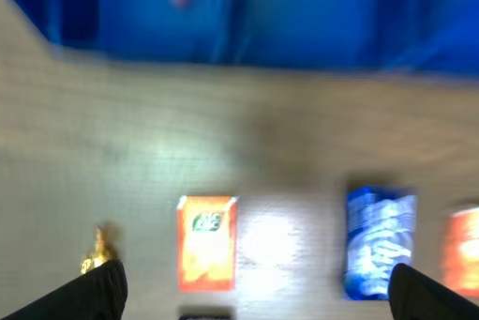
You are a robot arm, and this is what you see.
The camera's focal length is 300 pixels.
Q1. If this shot were printed on clear film and looked at from the front, would the gold candy at (99,252) appear on the left or right of the blue pack at (380,243)?
(A) right (B) left
A1. B

Q2. From the camera's own point of view, is the blue pack at (380,243) toward its right or left?
(A) left (B) right
A2. B

Q3. In the camera image, the gold candy at (99,252) is present on which side of the orange pack at (208,240): right or left?
(A) left (B) right
A3. A

